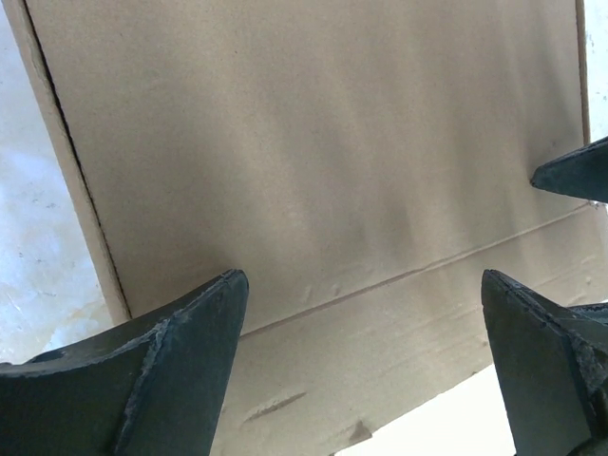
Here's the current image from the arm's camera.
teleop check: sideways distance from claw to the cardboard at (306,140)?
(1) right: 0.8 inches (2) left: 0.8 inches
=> 2
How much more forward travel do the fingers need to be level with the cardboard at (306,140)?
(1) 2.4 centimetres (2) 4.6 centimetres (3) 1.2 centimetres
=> 2
